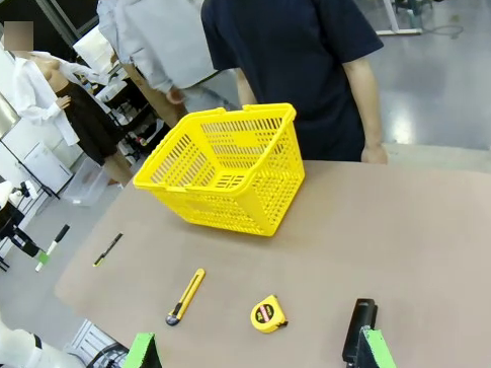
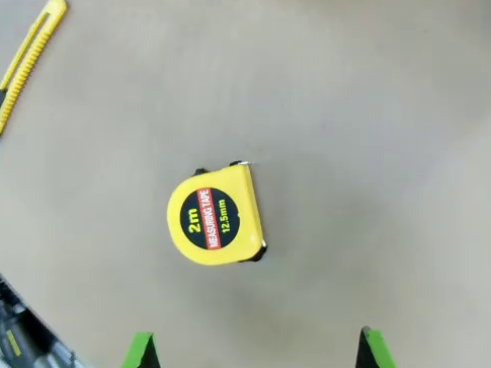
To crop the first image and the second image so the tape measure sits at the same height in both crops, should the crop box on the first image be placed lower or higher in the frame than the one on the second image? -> Lower
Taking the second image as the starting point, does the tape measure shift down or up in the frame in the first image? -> Down
